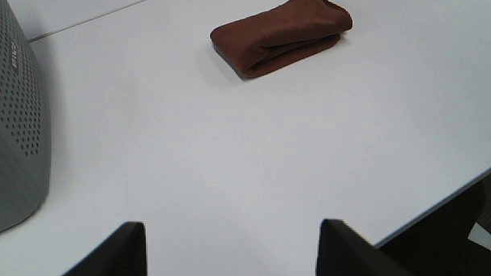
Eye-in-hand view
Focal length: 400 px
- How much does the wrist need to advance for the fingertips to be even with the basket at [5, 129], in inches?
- 10.3 in
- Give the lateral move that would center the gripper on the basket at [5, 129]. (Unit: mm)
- left: 208 mm
